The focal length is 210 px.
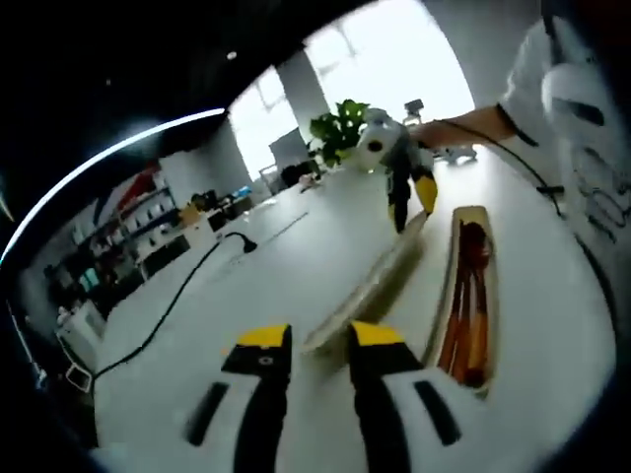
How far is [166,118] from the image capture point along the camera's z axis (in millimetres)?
2726

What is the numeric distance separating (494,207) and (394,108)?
7.836 ft

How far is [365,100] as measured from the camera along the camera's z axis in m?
2.166

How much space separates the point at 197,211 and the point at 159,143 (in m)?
3.022

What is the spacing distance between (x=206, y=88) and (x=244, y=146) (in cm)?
153.7

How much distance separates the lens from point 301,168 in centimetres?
171.5

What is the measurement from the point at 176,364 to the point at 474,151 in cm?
91.7

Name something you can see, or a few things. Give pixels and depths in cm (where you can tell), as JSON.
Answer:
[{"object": "black cable", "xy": [168, 310]}, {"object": "white pillar", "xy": [301, 93], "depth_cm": 255.1}, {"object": "leafy green plant", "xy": [340, 127], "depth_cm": 85.5}, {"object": "wide white counter", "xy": [296, 256], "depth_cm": 34.8}]

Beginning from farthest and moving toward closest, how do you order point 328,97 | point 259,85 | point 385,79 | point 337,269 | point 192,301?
1. point 259,85
2. point 328,97
3. point 385,79
4. point 192,301
5. point 337,269

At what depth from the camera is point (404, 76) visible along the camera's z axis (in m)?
1.721

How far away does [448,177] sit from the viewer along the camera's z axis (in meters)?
0.440

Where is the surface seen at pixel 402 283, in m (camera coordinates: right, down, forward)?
(0.083, 0.050, 0.196)

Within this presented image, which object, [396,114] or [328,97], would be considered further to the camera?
[328,97]

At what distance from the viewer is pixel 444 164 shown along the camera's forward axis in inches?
22.98

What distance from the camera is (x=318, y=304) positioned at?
215 mm

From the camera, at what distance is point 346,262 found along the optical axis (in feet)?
0.896

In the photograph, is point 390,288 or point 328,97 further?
point 328,97

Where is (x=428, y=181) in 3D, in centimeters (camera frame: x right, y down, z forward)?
(13.6, -6.7, 23.3)
